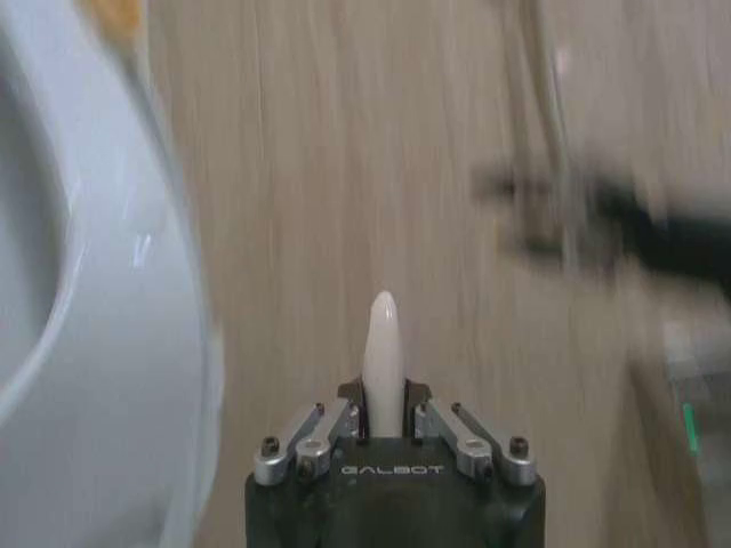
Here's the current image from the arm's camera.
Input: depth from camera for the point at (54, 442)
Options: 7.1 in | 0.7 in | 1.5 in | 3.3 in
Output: 7.1 in
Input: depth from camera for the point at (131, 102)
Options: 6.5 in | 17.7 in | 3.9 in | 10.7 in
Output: 10.7 in
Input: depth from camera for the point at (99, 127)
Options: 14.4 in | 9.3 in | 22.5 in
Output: 9.3 in
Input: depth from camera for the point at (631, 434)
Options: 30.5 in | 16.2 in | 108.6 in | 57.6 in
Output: 16.2 in
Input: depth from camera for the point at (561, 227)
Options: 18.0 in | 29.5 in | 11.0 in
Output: 18.0 in
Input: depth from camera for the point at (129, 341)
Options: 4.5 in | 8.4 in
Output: 8.4 in
